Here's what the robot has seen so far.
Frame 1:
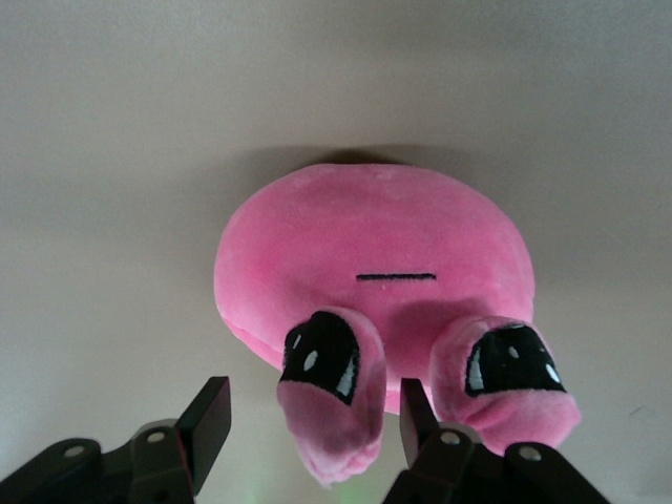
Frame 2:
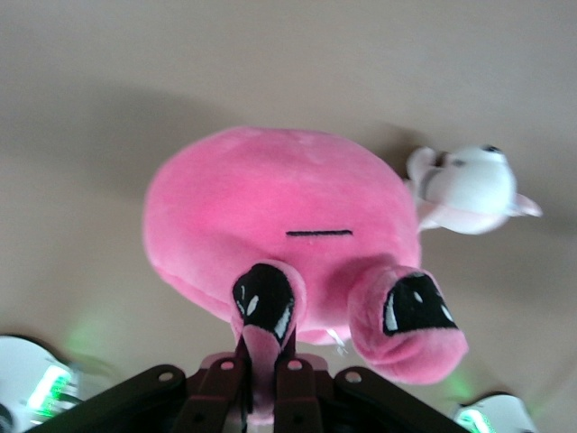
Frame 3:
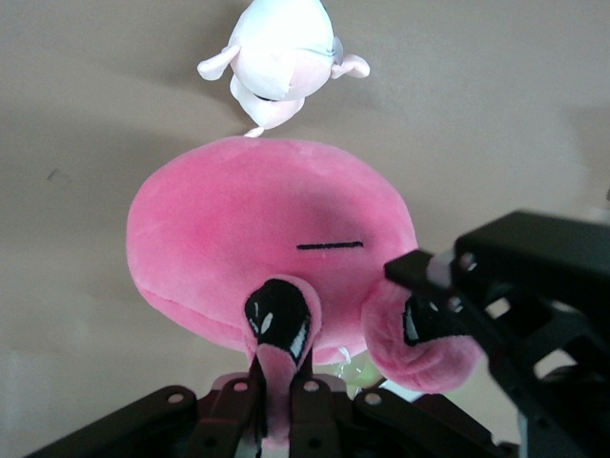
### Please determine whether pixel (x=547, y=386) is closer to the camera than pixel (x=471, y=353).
Yes.

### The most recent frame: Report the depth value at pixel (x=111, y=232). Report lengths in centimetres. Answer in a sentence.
Pixel (x=111, y=232) appears at a camera distance of 51.4 cm.

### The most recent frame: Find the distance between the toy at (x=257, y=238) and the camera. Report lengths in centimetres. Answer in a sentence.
The range from the camera to the toy at (x=257, y=238) is 17.4 cm.

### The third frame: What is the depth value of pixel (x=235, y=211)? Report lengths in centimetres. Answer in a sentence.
Along the camera's viewing axis, pixel (x=235, y=211) is 18.1 cm out.

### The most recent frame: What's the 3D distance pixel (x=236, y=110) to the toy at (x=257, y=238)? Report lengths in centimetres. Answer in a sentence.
The estimated distance from the toy at (x=257, y=238) to pixel (x=236, y=110) is 36.6 cm.

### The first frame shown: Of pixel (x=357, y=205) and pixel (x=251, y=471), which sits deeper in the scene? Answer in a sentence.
Between pixel (x=251, y=471) and pixel (x=357, y=205), the one that lies farther from the camera is pixel (x=251, y=471).

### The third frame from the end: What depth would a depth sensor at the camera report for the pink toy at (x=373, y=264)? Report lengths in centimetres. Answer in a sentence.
Looking through the camera, the pink toy at (x=373, y=264) is about 18.2 cm away.

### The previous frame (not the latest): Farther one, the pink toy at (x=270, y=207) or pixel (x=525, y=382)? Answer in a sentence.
Comparing how far the pink toy at (x=270, y=207) and pixel (x=525, y=382) are from the camera, the farther is pixel (x=525, y=382).

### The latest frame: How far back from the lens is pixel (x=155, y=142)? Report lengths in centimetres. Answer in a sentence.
The range from the camera to pixel (x=155, y=142) is 48.4 cm.

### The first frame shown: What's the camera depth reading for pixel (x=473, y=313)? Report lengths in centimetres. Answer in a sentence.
The distance from the camera to pixel (x=473, y=313) is 17.7 cm.

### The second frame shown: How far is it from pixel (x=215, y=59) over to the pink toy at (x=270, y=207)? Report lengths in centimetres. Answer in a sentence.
The Euclidean distance from pixel (x=215, y=59) to the pink toy at (x=270, y=207) measures 36.4 cm.

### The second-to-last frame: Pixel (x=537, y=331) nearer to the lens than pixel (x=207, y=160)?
No.

